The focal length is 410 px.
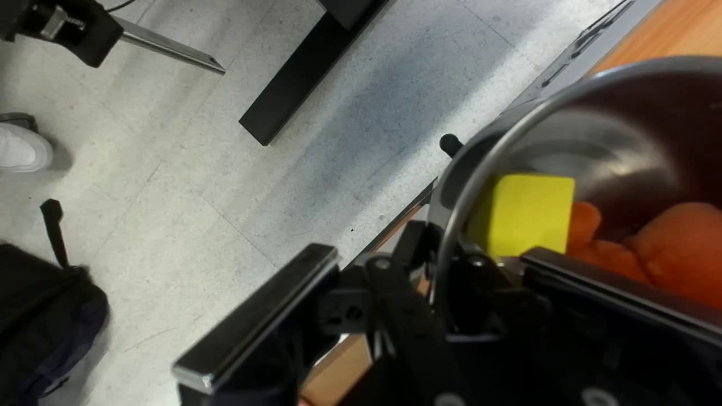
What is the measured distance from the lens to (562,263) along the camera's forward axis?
126mm

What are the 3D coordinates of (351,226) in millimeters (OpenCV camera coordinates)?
(-17, 43, 787)

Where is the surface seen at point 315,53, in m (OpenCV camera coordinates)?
(-0.081, -0.268, 0.741)

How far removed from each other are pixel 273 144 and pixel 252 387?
74.8cm

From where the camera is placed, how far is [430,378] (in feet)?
0.239

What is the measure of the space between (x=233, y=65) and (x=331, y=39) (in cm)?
20.5

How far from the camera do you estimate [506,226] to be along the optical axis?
0.531 ft

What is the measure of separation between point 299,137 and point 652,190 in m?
0.660

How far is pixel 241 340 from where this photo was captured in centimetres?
9.1

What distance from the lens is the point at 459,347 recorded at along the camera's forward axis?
0.090m

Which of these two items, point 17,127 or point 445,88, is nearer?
point 445,88

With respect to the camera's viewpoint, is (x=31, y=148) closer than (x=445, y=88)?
No

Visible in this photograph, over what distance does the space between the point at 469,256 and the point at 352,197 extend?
650mm

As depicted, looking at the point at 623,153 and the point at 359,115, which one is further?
the point at 359,115

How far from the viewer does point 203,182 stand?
0.844m

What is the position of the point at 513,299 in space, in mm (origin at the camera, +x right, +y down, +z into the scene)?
(37, 23, 101)

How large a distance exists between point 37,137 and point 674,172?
1.015 m

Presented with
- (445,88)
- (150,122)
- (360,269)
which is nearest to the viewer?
(360,269)

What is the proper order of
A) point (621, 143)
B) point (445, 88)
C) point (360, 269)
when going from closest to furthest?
1. point (360, 269)
2. point (621, 143)
3. point (445, 88)

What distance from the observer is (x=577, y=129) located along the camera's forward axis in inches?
7.19

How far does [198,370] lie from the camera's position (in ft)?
0.267

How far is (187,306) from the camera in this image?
894 millimetres

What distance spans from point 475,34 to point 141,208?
745 millimetres
